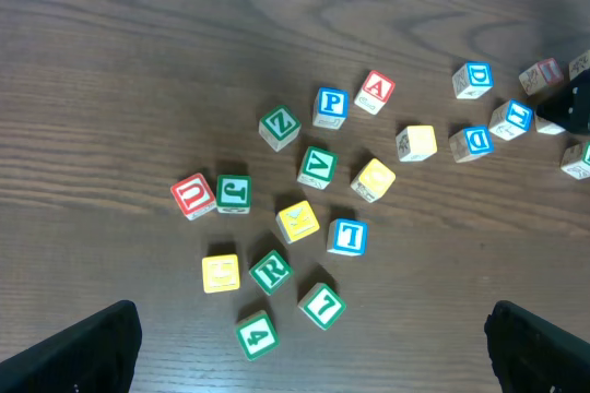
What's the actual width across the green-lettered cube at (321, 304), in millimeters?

Maybe 34 millimetres.

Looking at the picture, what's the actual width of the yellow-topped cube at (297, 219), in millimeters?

Something like 33 millimetres.

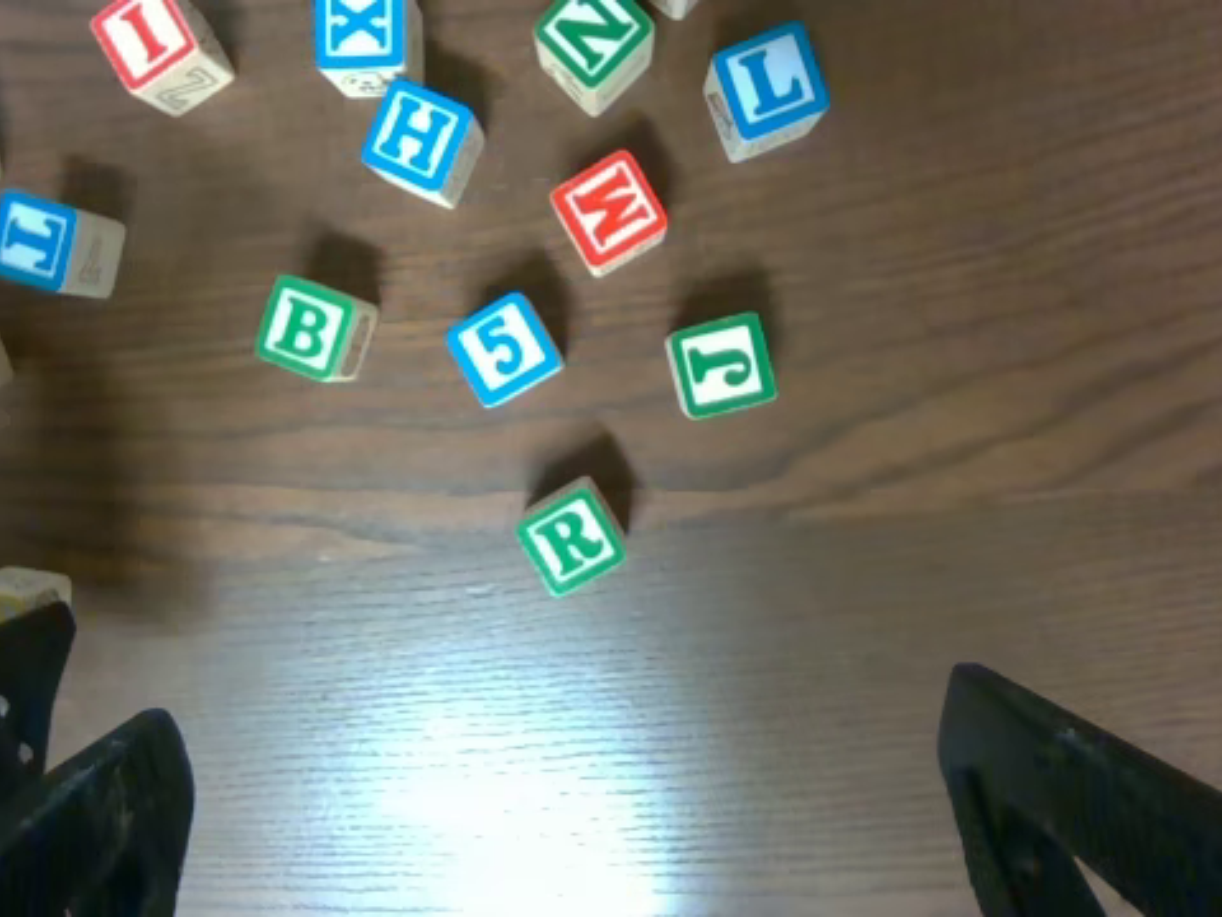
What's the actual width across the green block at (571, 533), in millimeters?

Maybe 32 millimetres.

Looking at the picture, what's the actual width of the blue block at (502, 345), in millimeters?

Something like 30 millimetres.

